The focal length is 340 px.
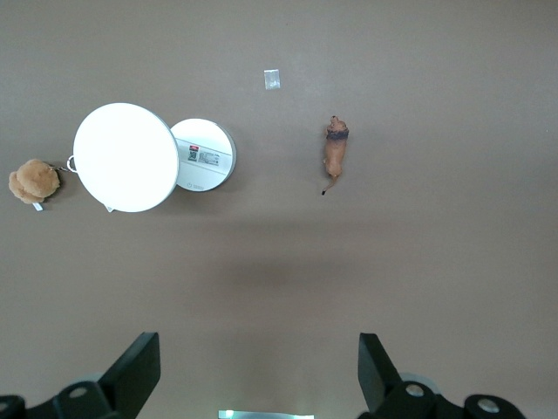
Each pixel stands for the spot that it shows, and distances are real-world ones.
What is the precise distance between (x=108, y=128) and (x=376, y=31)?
42.4 centimetres

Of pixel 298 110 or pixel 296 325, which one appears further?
pixel 296 325

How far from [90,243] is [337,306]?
0.471m

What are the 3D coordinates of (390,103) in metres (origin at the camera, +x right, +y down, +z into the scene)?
(0.178, -0.180, 0.552)

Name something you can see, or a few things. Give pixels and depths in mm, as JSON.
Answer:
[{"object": "lion statue", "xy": [334, 153], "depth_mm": 527}]

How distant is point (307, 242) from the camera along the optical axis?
604mm

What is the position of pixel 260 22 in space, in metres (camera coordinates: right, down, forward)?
(-0.034, -0.302, 0.532)

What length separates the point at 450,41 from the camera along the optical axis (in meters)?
0.530

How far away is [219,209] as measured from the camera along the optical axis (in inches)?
23.44

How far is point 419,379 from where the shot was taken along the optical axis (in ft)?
2.121

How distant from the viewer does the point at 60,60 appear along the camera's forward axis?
0.552 metres

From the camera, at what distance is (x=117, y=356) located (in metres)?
0.663

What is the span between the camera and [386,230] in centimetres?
59.5

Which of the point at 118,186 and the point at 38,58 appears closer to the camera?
the point at 118,186

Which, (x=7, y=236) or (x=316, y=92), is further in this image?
(x=7, y=236)

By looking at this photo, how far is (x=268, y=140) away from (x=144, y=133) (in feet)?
0.827

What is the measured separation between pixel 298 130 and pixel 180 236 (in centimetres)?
28.0

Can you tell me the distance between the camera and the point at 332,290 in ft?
2.037
